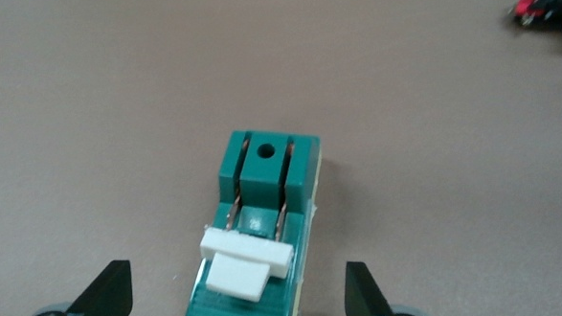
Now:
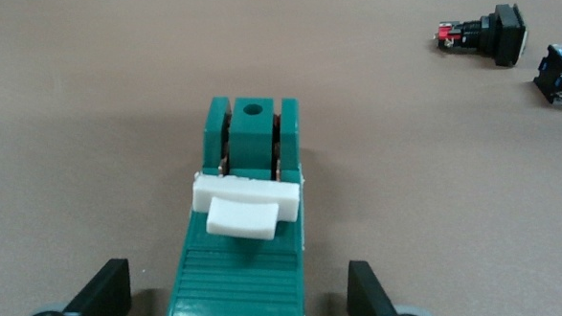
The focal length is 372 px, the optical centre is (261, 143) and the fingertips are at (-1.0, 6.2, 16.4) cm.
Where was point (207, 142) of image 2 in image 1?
[221, 184]
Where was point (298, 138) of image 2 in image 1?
[303, 188]
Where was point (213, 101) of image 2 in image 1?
[233, 135]
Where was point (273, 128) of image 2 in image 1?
[282, 173]
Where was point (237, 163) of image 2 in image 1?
[249, 200]
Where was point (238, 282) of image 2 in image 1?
out of view
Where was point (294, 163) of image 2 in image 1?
[299, 208]
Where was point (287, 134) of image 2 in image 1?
[292, 185]
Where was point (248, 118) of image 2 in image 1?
[260, 162]
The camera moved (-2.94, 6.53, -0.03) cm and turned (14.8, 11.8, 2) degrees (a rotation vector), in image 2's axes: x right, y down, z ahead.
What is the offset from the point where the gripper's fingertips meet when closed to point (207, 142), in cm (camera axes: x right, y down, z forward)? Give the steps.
Match in image 1: (221, 184)
Lens distortion: small
With the camera's turn undone = (221, 184) rotated by (-14.8, -11.8, -2) degrees = (138, 294)
Disparity in y = 294 - 142 = 152 px
Pixels from centre = 294 - 143 = 151 px
Depth = (focal length × move down - pixels from centre × move ahead) / disparity = (372 × 6.53 - 151 × (-0.03)) / 152 = (2429.16 - (-4.53)) / 152 = 2433.69 / 152 = 16.0 cm
Right of the camera = (x - centre x) × depth / focal length = (207 - 261) × 16.0 / 372 = -2.3 cm
Down from the camera = (y - centre y) × depth / focal length = (142 - 143) × 16.0 / 372 = 0.0 cm
Offset = (right, down, depth) - fingertips = (-2.3, 0.0, 16.0) - (-1.0, 6.2, 16.4) = (-1.3, -6.2, -0.4) cm
Between the fingers? no
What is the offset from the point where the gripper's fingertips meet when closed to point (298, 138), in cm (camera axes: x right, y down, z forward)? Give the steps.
Match in image 1: (303, 188)
Lens distortion: small
With the camera's turn undone = (303, 188) rotated by (-14.8, -11.8, -2) degrees = (229, 291)
Disparity in y = 291 - 138 = 153 px
Pixels from centre = 291 - 143 = 148 px
Depth = (focal length × move down - pixels from centre × move ahead) / disparity = (372 × 6.53 - 148 × (-0.03)) / 153 = (2429.16 - (-4.44)) / 153 = 2433.6 / 153 = 15.9 cm
Right of the camera = (x - centre x) × depth / focal length = (298 - 261) × 15.9 / 372 = 1.6 cm
Down from the camera = (y - centre y) × depth / focal length = (138 - 143) × 15.9 / 372 = -0.2 cm
Offset = (right, down, depth) - fingertips = (1.6, -0.2, 15.9) - (-1.0, 6.2, 16.4) = (2.6, -6.4, -0.5) cm
Between the fingers? no
